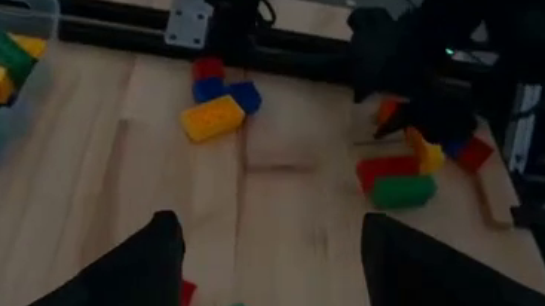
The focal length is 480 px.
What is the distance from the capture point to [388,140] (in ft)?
1.964

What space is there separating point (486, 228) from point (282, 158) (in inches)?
9.27

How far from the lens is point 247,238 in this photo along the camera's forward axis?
0.469 m

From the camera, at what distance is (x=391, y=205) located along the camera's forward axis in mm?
527

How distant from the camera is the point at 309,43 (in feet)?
2.160

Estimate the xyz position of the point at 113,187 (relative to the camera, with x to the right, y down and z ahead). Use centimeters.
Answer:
(-15.9, 3.5, 47.0)

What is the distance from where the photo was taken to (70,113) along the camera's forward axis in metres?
0.517

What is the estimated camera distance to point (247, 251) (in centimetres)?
46.0

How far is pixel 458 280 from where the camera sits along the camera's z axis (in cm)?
7.5

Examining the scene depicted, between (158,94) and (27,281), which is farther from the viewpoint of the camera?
(158,94)

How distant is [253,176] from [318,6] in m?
0.358

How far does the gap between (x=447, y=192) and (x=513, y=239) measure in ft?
0.271

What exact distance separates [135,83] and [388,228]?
515 millimetres

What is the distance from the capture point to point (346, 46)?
66.0 cm

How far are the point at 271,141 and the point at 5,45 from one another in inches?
12.09

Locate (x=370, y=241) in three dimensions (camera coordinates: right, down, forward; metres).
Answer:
(0.020, 0.019, 0.103)

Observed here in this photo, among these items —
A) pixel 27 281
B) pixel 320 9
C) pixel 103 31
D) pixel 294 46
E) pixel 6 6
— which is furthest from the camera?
pixel 320 9

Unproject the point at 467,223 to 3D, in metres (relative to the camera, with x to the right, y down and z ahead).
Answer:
(0.212, 0.077, 0.542)

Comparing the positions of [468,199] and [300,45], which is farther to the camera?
[300,45]

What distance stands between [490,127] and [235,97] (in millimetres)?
344

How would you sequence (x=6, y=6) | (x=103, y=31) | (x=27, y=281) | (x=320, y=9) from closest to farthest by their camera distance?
(x=27, y=281), (x=6, y=6), (x=103, y=31), (x=320, y=9)

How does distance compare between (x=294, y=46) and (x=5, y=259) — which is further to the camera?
(x=294, y=46)

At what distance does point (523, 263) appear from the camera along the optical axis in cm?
52.3
